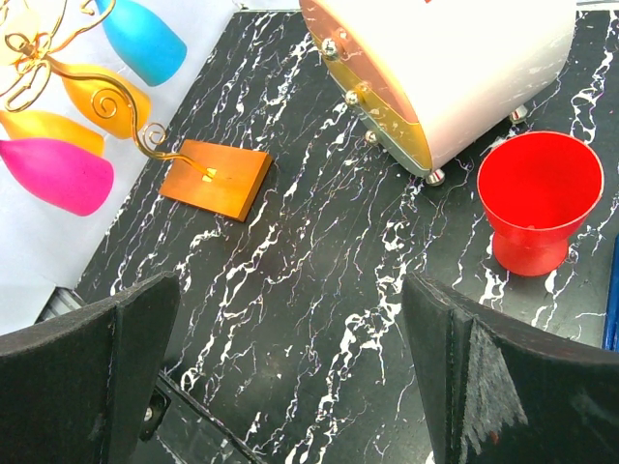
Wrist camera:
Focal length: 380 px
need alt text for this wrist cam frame A gripper's dark jaws over a black marbled countertop with a red cup, a white bread-bin-like container and a rack of colorful glasses.
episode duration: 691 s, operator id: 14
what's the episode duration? The episode duration is 691 s.
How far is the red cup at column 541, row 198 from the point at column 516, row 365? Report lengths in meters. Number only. 0.337
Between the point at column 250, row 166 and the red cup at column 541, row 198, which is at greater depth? point at column 250, row 166
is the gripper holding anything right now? No, the space between the jaws is empty.
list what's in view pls A red cup, a rounded white container with an orange end panel, a gold rack with blue, orange and pink glasses, part of a blue object, and the gripper's jaws.
